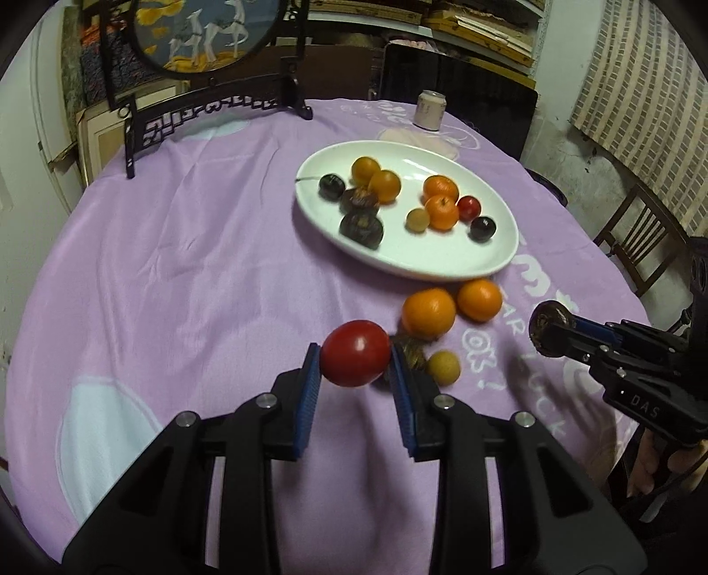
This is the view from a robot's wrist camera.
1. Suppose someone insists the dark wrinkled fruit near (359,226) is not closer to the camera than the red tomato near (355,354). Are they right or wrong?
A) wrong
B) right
B
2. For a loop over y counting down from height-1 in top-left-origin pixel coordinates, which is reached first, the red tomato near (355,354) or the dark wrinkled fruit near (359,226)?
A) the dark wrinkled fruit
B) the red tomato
B
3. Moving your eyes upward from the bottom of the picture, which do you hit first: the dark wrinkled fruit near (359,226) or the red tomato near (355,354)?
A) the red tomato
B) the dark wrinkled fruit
A
